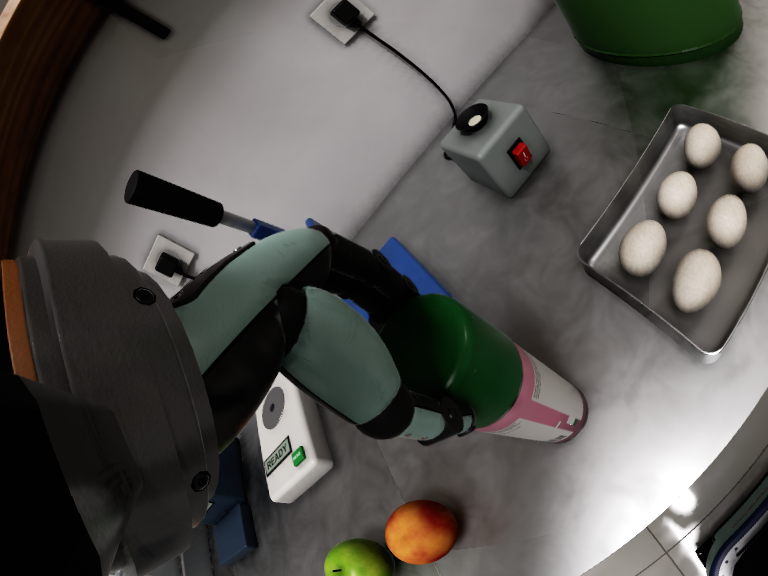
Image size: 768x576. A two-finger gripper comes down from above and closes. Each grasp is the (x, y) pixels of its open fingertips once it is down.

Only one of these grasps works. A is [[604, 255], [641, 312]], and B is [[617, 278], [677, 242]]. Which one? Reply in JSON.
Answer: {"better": "B", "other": "slips"}

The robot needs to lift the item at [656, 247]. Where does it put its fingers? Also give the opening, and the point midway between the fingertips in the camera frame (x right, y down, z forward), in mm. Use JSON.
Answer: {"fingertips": [[611, 270], [675, 236]], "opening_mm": 75, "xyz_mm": [241, -32, 248]}

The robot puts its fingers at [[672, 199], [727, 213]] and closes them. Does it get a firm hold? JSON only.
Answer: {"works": false, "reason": "finger_hits_object"}

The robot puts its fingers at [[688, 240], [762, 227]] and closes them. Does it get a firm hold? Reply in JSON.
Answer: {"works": true}

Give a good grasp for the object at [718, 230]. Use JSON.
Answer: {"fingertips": [[696, 223], [753, 236]]}

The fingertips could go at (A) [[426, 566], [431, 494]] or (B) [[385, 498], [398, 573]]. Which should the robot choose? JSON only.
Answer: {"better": "A", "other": "misses"}

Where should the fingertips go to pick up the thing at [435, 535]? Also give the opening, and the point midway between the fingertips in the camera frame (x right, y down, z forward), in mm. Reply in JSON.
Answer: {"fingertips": [[419, 490], [434, 571]], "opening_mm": 87, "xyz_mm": [41, 234, 266]}

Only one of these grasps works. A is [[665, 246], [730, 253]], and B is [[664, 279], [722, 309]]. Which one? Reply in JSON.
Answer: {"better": "B", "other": "slips"}

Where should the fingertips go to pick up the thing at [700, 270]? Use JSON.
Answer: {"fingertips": [[661, 283], [729, 292]]}

